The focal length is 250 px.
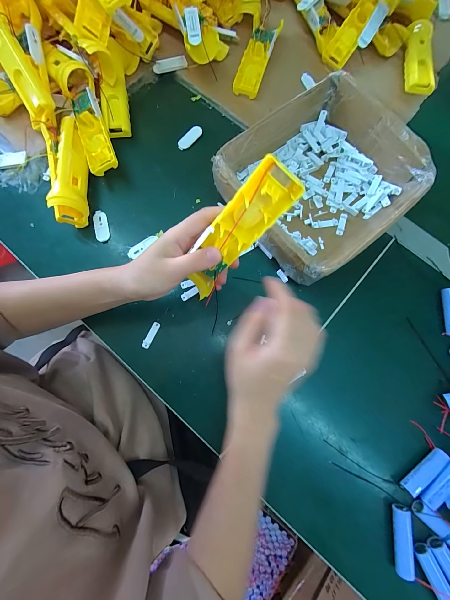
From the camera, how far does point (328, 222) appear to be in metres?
0.372

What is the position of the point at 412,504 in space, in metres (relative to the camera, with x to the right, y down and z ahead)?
(0.223, 0.244, 0.299)

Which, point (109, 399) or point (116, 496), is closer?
point (116, 496)

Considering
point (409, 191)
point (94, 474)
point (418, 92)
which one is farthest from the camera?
point (418, 92)

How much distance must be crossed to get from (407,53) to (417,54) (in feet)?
0.065

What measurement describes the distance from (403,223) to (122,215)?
1.480 ft

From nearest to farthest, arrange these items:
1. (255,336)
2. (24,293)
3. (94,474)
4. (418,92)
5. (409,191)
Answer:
(255,336) → (94,474) → (24,293) → (409,191) → (418,92)

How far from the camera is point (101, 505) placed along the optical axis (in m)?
0.234

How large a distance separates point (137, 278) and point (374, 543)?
16.52 inches

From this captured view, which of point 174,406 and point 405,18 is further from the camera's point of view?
point 405,18

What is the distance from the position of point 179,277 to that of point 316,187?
27.1 centimetres

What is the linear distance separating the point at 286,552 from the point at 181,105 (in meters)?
1.206

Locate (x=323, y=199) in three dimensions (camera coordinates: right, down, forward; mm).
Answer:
(148, -151, 377)

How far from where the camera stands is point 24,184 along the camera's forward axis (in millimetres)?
394

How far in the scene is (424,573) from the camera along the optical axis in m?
0.278

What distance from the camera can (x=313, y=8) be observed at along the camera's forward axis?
440 millimetres

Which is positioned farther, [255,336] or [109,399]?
[109,399]

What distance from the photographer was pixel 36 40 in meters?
0.361

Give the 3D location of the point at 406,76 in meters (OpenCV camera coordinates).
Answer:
(0.305, -0.376, 0.422)

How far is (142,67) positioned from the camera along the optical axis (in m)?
0.434

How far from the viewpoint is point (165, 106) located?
1.443ft

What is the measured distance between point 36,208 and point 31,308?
184 millimetres

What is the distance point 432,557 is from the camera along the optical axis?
11.19 inches
